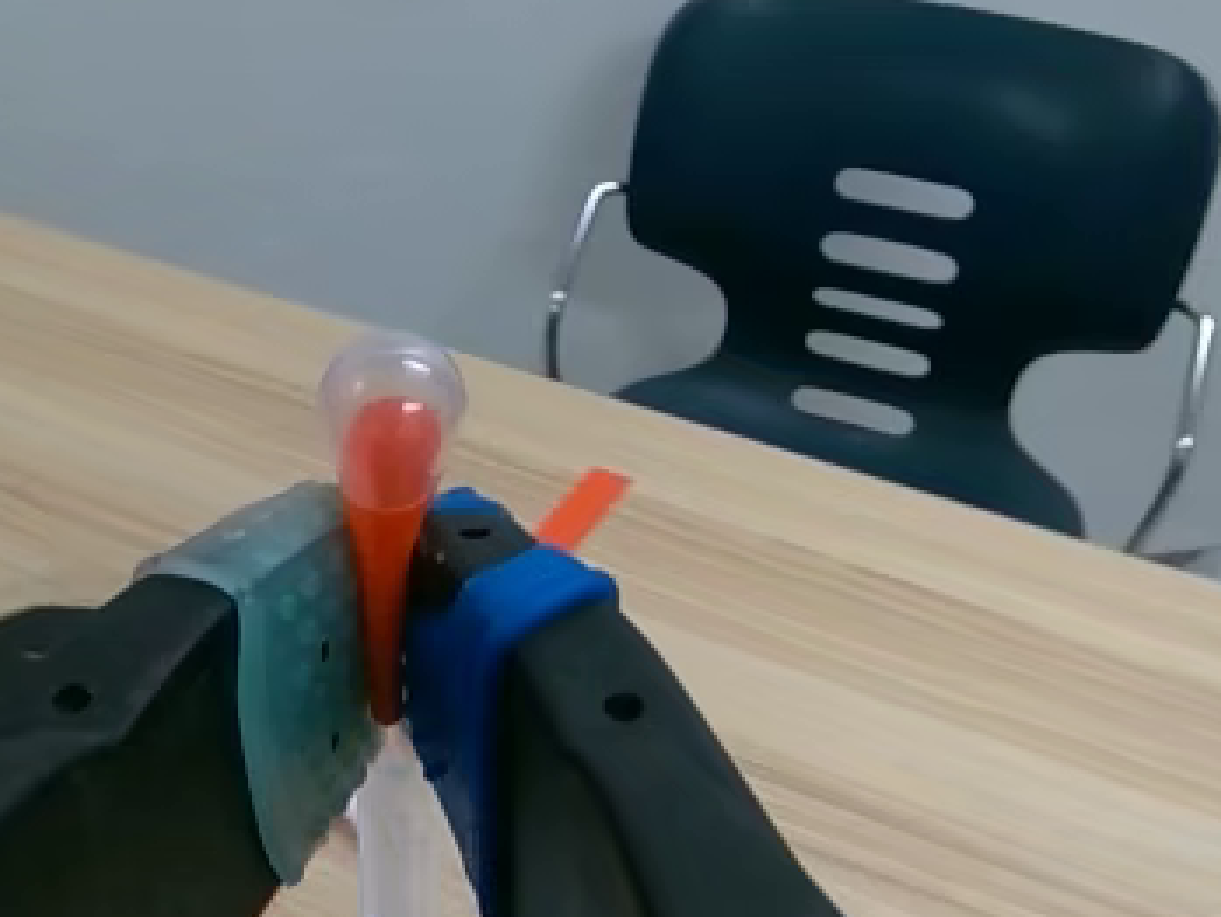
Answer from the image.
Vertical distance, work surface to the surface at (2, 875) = 10.6 inches
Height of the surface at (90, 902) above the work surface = 10.3 inches
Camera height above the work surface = 13.0 inches
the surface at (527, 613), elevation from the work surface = 10.5 inches
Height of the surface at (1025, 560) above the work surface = 0.0 inches
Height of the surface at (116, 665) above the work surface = 10.5 inches
